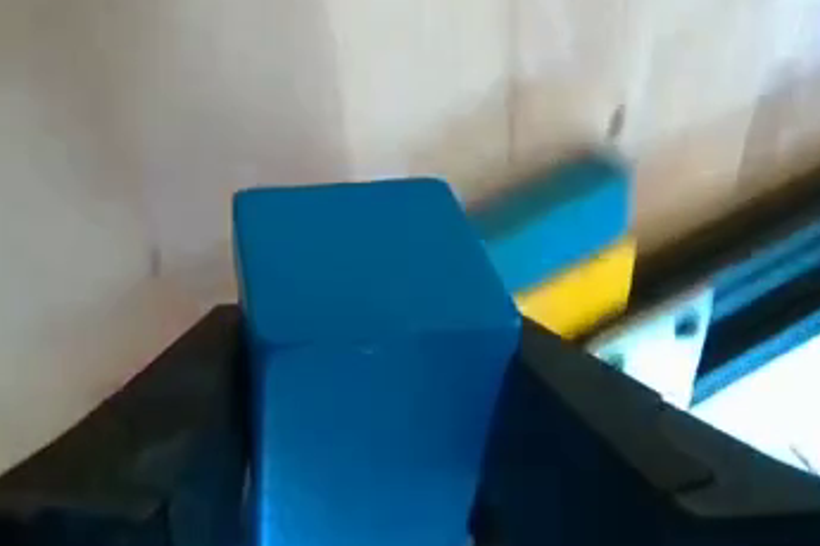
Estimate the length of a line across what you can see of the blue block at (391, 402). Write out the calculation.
Physical size ~ 2.8 cm
Edges: (251, 409), (496, 397)
Size in the image = sqrt((496 - 251)**2 + (409 - 397)**2) = 245 px
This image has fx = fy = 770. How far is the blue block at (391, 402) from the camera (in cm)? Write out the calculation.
Depth = focal length * physical size / size in the image = 770 * 2.8 / 245 = 8.8 cm
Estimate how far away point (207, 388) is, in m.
0.076
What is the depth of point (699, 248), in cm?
25.6
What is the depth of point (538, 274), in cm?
21.0
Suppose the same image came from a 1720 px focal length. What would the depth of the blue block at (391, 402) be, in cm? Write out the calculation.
Depth = focal length * physical size / size in the image = 1720 * 2.8 / 245 = 19.7 cm
